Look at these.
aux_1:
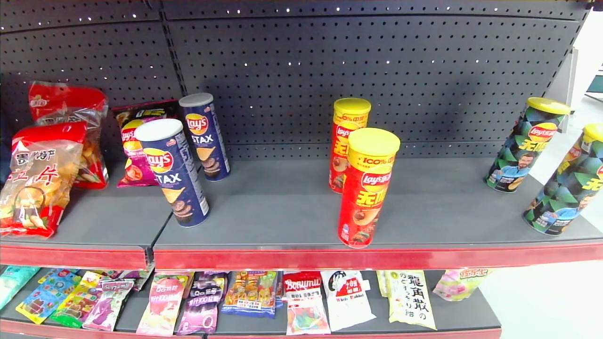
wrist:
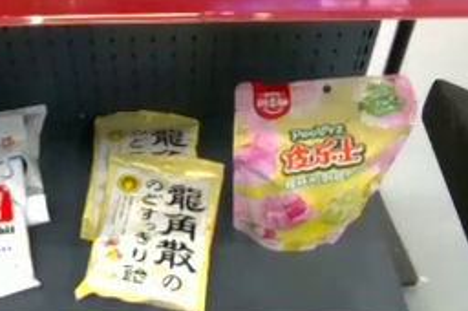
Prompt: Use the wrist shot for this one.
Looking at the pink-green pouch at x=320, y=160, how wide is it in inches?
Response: 6.4 inches

